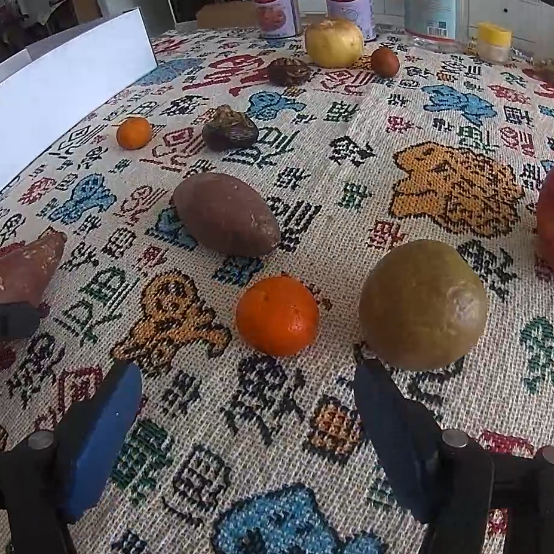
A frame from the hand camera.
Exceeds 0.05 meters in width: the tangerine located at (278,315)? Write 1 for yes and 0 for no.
0

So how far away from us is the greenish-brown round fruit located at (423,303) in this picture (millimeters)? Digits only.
110

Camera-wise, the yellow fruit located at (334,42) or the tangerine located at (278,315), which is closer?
tangerine

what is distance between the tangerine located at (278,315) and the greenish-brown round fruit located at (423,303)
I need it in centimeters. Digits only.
5.4

